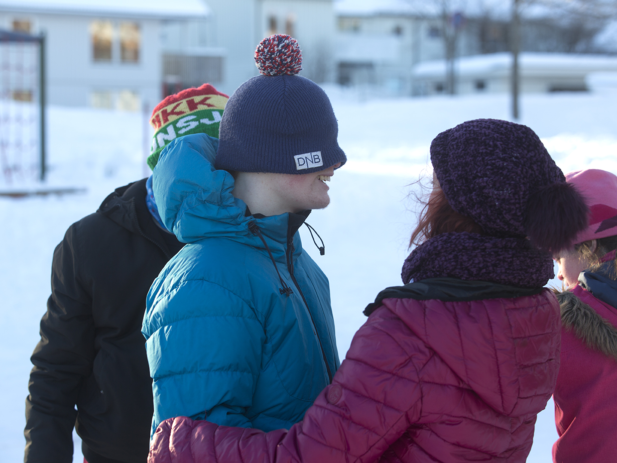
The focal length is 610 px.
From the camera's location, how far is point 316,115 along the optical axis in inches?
62.3

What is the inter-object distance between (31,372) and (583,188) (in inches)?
77.2

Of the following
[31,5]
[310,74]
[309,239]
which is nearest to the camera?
[309,239]

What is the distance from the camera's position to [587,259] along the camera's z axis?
6.42 ft

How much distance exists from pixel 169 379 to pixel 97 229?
0.93 m

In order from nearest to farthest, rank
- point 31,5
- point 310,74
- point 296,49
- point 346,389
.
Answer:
1. point 346,389
2. point 296,49
3. point 31,5
4. point 310,74

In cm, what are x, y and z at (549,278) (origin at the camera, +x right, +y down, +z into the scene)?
(56, 11, 142)

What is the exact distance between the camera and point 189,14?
24592 mm

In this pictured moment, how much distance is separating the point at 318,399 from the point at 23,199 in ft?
30.7

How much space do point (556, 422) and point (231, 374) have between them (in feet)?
3.66

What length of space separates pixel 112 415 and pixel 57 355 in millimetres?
276

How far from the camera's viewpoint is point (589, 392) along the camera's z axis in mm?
1783

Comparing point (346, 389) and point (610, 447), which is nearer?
point (346, 389)

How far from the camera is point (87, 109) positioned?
2186cm

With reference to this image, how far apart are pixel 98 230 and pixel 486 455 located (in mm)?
1456

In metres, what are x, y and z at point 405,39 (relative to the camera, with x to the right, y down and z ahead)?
(5.95, -11.77, 37.75)

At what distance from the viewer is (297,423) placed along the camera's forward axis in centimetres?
129

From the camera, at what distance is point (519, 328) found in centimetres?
130

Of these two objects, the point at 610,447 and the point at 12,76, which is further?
the point at 12,76

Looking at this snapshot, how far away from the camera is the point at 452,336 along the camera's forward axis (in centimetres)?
126

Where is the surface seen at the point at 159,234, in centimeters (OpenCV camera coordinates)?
(-52, 1, 215)

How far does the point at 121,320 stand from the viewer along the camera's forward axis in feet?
6.83
